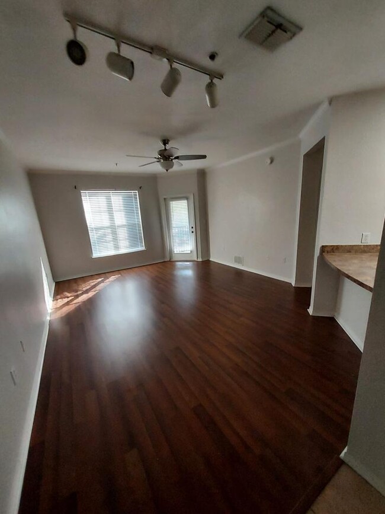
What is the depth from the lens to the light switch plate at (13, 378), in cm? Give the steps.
Edge pixels: (11, 369), (15, 386)
Actual span parallel to the image plane: about 12.2 cm
Span in the image = sqrt((15 - 11)^2 + (386 - 369)^2) = 17 px
Focal length: about 190 px
Distance = focal length * actual span / span in the image = 190 * 12.2 / 17 = 136.4 cm
